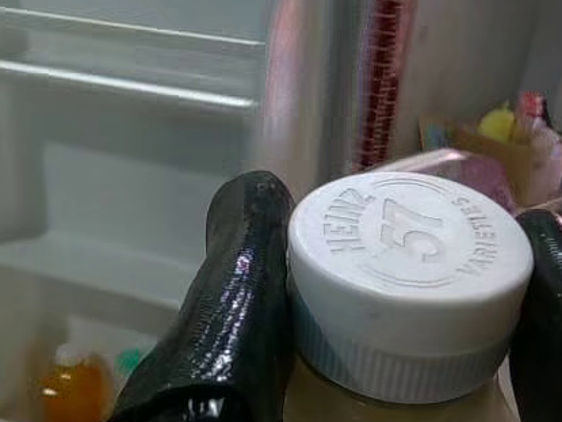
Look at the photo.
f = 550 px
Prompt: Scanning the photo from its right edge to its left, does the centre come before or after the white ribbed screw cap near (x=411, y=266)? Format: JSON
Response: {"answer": "after"}

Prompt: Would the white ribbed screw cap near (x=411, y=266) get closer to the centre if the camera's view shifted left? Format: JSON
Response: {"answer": "no"}

